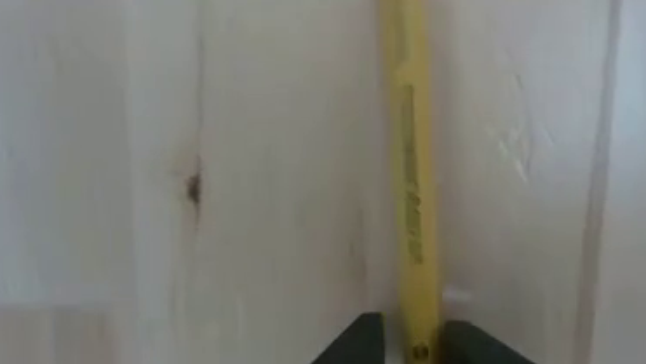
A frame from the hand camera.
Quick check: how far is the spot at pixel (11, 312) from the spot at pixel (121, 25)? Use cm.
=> 6.4 cm
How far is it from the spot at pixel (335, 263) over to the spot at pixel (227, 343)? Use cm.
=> 2.8 cm
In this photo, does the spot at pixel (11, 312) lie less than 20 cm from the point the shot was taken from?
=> Yes
